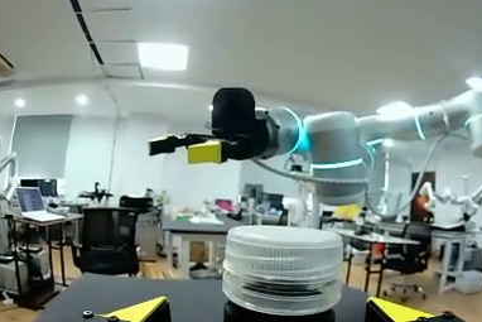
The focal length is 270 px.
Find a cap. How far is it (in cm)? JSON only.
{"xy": [280, 269], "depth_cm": 7.7}
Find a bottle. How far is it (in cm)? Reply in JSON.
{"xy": [283, 304], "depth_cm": 7.6}
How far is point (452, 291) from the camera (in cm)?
292.2
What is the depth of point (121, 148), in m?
4.118
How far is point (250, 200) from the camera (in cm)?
459.7
